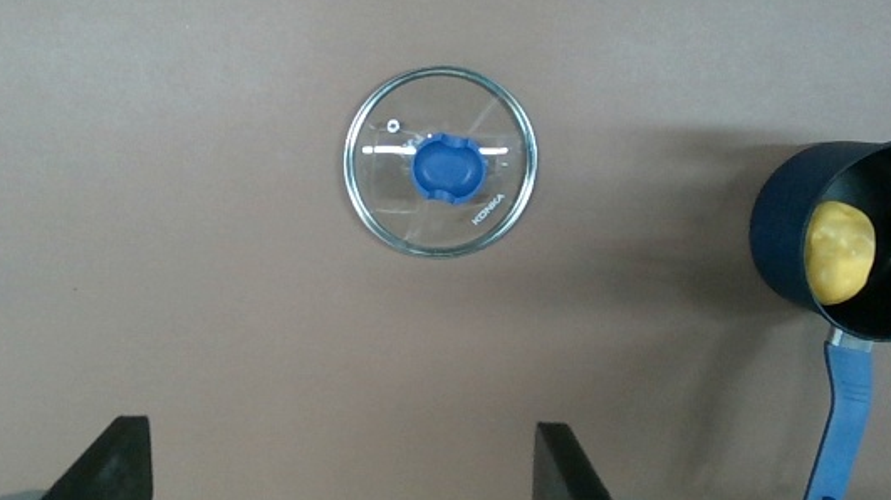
Work out how far the blue knob is from the camera's viewpoint. Answer in mm. Roughly is fine. Number only.
532
What's the distance from my viewpoint to the potato (mm)? Roughly is fine. Number only.
553
Along whichever side is longest, how long is the potato (mm)? Roughly is fine. Number only.
89
I need the width of the potato. Answer in mm. Roughly is fine. Number only.
59
Find the true width of the blue knob. Answer in mm. Roughly is fine. Number only.
62
Checking: how far is the potato @ (841, 250) from the pot @ (777, 232) (mm)? Roughly is fine. Number only.
51
